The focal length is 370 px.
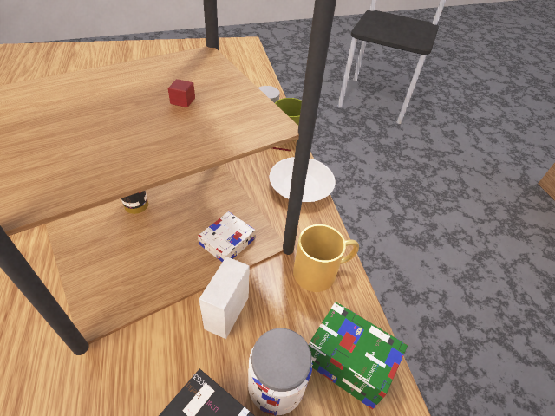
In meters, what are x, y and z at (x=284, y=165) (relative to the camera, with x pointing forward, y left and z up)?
(0.841, -0.017, 0.097)

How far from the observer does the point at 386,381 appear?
1.586 ft

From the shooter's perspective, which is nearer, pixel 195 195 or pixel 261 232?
pixel 261 232

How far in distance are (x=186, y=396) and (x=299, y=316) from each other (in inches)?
8.78

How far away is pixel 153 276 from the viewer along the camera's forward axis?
2.084ft

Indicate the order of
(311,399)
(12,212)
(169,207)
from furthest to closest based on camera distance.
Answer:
(169,207) → (311,399) → (12,212)

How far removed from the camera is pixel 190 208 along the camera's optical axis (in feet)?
2.450

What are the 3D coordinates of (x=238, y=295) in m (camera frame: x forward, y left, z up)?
(0.561, 0.058, -0.133)

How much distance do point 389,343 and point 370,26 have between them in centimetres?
203.0

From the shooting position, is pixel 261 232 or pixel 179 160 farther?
pixel 261 232

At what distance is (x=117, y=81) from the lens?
1.842 ft

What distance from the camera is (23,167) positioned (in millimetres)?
422

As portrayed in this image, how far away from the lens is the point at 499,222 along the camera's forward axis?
1.768 meters

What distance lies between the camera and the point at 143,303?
1.971 feet

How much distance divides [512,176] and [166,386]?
2.102 m

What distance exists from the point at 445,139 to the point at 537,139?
59.5cm

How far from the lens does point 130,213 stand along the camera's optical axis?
72.7 cm
